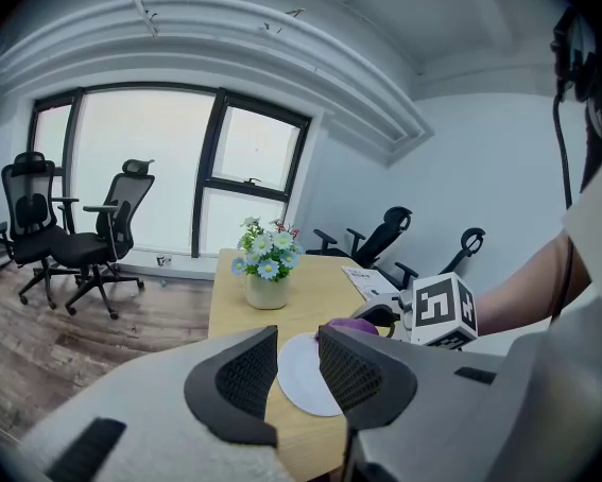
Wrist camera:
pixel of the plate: x=304, y=377
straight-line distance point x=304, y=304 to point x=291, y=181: 153 cm
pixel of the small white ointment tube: no small white ointment tube visible
